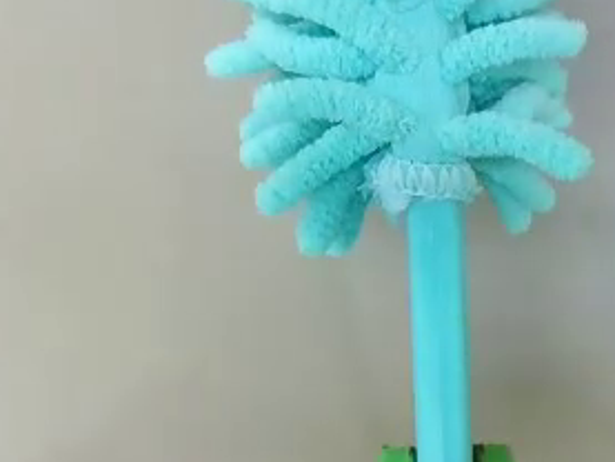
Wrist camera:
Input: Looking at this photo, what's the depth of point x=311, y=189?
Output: Approximately 12.6 centimeters
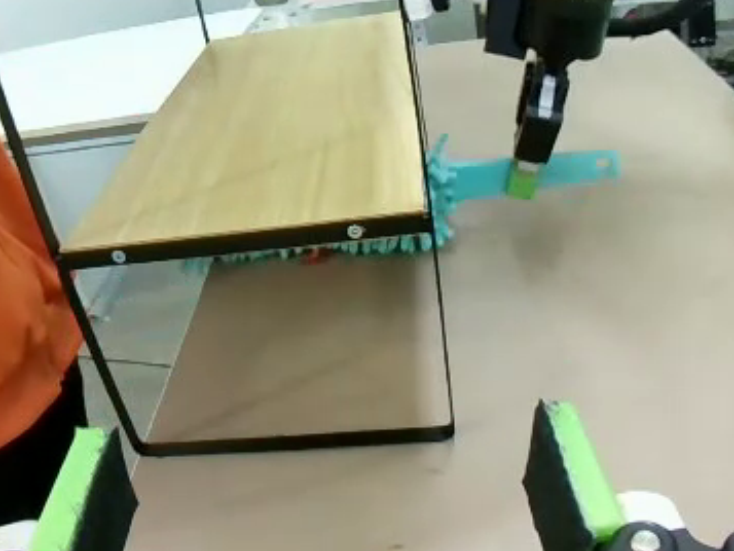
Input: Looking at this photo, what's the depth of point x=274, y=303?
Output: Approximately 59.6 centimeters
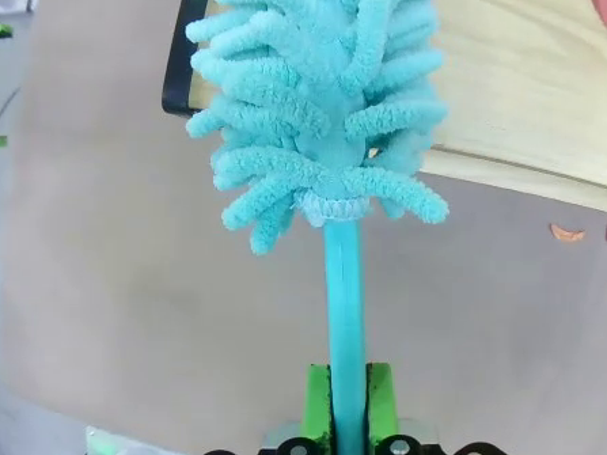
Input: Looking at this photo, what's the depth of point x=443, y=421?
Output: Approximately 54.7 centimeters
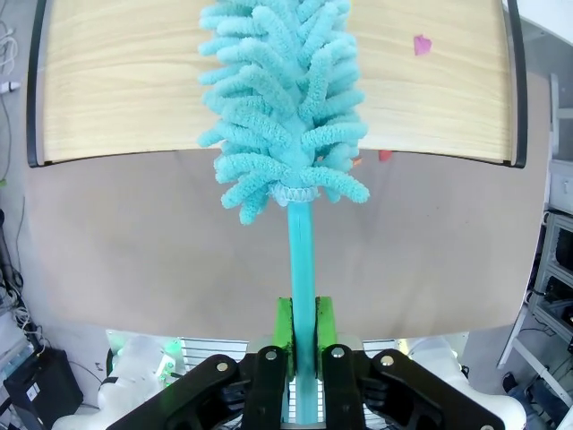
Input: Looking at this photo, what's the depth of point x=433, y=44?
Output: Approximately 19.9 centimeters
